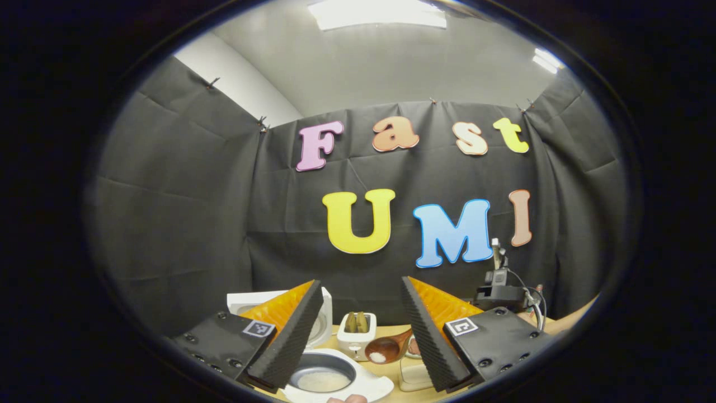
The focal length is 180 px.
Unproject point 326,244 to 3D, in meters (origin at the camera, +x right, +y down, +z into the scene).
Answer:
(-0.111, 0.156, 0.596)

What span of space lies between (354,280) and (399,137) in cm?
60.5

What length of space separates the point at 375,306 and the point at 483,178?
645 millimetres

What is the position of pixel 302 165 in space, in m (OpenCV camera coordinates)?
(-0.228, -0.180, 0.685)

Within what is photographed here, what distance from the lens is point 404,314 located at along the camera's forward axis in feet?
1.68

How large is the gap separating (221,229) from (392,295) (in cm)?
69.1

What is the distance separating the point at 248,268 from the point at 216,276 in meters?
0.16

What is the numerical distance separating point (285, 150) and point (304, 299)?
74.0 cm

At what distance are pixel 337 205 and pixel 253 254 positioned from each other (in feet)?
1.50

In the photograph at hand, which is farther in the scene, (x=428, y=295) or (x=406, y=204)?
(x=406, y=204)

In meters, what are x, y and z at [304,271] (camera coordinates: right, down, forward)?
(-0.204, 0.280, 0.599)

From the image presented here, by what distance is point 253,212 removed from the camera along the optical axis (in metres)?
0.68

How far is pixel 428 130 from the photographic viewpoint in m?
0.59

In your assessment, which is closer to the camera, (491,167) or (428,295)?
(428,295)

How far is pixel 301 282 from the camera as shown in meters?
0.59

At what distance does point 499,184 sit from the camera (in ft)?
1.68

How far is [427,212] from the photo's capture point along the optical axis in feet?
1.79

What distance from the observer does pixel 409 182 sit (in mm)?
580

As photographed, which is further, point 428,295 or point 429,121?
point 429,121

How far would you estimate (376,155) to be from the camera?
2.019ft

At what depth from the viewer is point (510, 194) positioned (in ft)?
1.63
